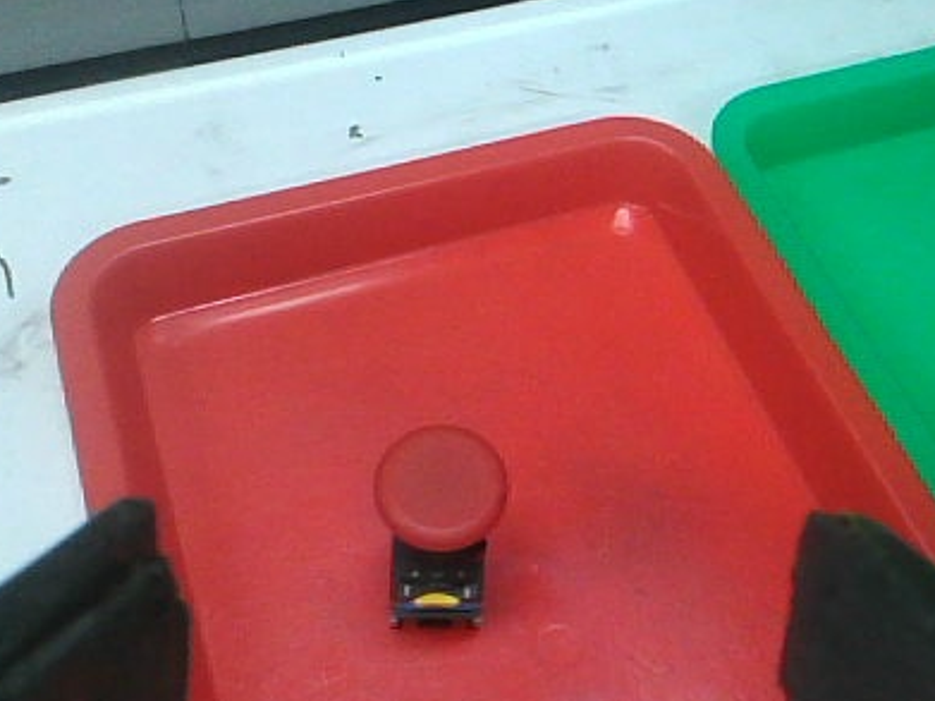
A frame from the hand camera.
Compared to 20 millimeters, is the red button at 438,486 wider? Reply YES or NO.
YES.
